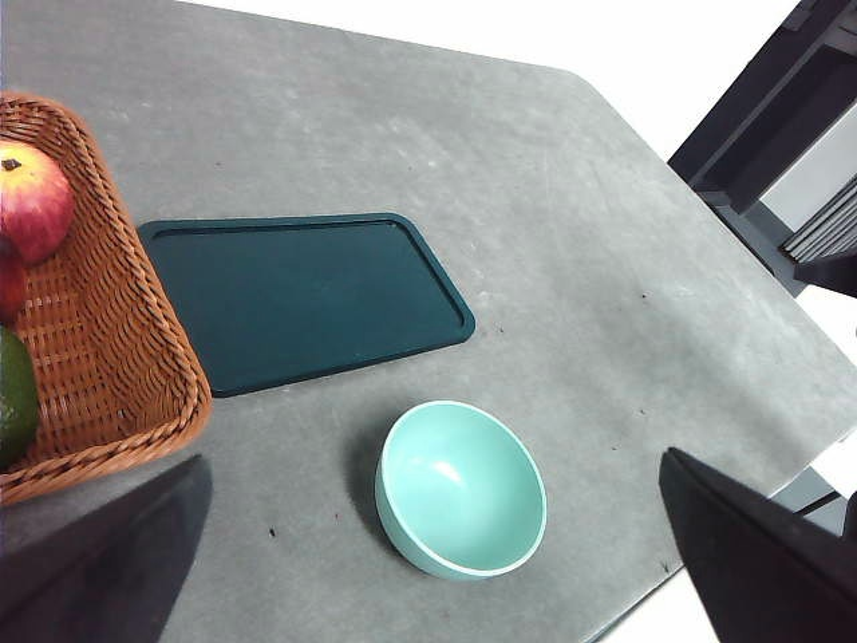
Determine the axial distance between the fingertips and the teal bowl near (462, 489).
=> 269 mm
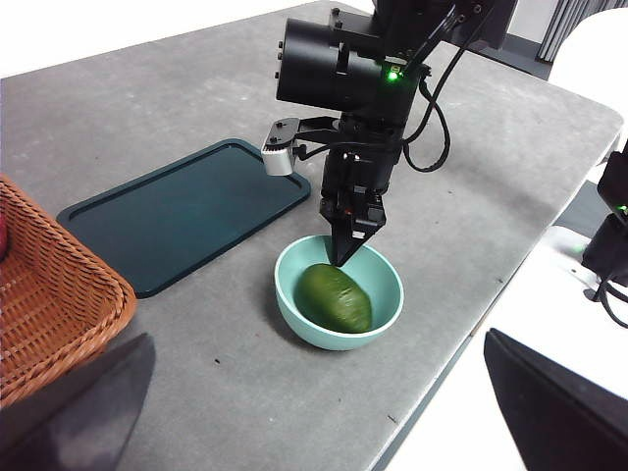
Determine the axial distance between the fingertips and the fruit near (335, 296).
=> 257 mm
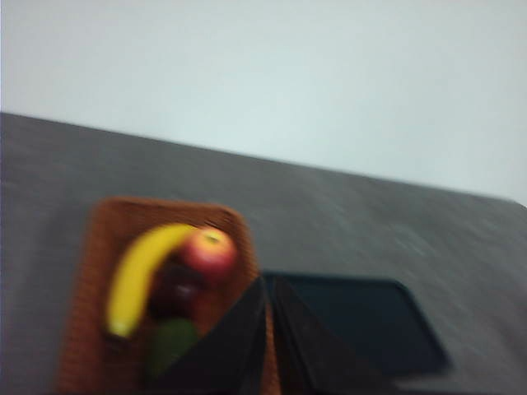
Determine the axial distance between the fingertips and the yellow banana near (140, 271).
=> 261 mm
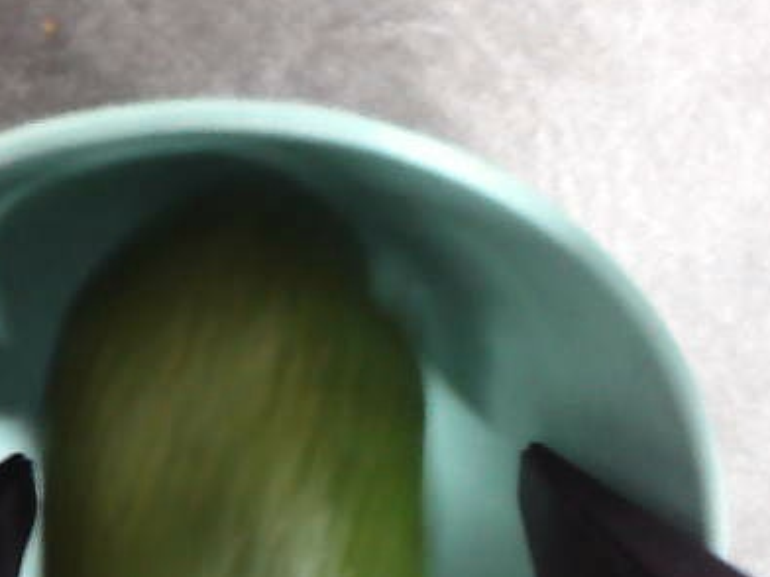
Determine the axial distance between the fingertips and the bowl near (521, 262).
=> 12 mm
